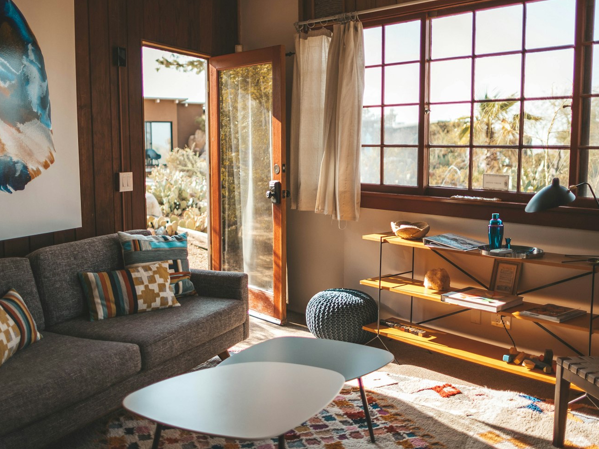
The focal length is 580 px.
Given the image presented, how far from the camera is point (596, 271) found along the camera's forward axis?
2.82 meters

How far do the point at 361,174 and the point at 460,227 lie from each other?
898 millimetres

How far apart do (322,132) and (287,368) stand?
2.25m

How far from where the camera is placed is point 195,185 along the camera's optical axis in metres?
7.52

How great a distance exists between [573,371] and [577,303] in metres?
0.92

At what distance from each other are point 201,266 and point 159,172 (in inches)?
77.3

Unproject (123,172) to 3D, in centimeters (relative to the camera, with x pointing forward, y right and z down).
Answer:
(381, -116, -35)

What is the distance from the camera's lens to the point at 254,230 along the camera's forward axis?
4508mm

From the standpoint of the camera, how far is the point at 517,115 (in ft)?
11.1

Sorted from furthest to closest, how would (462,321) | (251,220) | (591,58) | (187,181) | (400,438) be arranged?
1. (187,181)
2. (251,220)
3. (462,321)
4. (591,58)
5. (400,438)

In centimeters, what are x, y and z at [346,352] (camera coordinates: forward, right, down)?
(264, 21, 58)

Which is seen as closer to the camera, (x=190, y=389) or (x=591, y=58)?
(x=190, y=389)

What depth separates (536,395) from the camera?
3033mm

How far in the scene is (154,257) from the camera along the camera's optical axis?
3452mm

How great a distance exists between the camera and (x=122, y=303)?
124 inches

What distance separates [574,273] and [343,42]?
6.88ft

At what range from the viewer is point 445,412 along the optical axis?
2849 mm

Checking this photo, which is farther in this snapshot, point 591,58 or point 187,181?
point 187,181

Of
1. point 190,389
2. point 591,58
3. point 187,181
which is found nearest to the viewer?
point 190,389

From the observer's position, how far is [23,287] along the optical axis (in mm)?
2859

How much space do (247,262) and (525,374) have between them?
2287 mm

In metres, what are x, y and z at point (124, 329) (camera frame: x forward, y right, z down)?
(2.92, -0.88, 0.53)

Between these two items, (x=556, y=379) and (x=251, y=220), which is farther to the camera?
(x=251, y=220)
